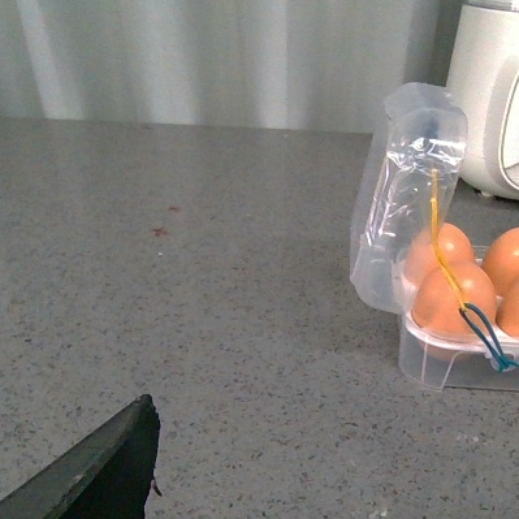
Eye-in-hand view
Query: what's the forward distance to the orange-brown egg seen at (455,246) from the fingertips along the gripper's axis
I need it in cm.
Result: 18.3 cm.
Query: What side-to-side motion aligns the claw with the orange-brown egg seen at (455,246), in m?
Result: Right: 0.063 m.
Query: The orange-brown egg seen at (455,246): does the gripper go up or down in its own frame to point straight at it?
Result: Down.
